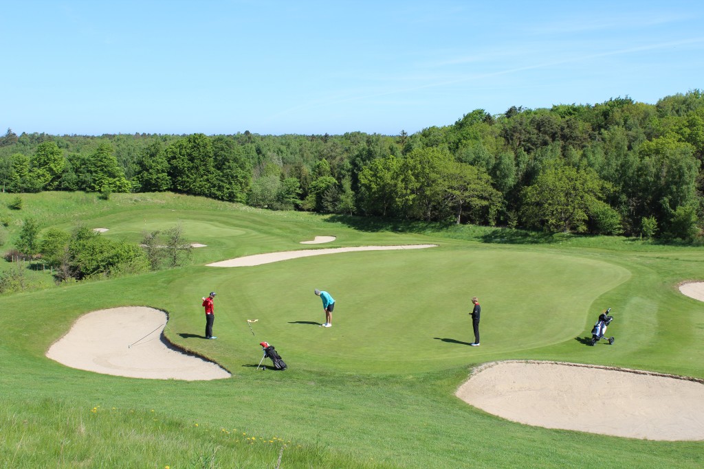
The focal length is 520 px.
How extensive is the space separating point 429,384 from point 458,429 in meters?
3.82

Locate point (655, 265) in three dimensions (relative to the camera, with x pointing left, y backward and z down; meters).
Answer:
(-20.72, -35.81, 2.11)

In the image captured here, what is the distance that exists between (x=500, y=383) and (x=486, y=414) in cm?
213

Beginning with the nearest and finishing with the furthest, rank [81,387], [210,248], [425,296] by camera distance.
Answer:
1. [81,387]
2. [425,296]
3. [210,248]

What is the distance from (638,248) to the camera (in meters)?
51.7

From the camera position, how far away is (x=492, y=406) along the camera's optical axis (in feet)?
50.9

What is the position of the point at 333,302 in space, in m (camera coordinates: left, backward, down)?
(0.75, -21.72, 2.82)

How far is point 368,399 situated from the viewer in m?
14.7

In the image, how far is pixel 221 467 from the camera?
720 cm

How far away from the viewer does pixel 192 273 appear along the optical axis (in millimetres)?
32688

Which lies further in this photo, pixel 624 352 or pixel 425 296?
pixel 425 296

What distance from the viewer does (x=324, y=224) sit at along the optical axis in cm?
7806

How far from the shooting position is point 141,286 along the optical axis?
94.5 feet

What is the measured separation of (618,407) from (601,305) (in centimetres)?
1134

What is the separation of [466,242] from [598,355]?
1588 inches

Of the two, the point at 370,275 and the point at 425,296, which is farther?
the point at 370,275

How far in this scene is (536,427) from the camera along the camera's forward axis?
13.9 meters

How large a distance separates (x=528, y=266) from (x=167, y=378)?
78.8ft

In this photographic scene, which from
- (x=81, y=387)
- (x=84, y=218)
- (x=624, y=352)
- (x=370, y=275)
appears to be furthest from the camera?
(x=84, y=218)

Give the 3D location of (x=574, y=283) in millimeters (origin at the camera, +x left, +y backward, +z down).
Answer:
(-12562, -29625, 2796)

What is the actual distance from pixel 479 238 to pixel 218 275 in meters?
41.0

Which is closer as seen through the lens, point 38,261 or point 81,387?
point 81,387

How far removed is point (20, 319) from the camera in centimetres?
2250
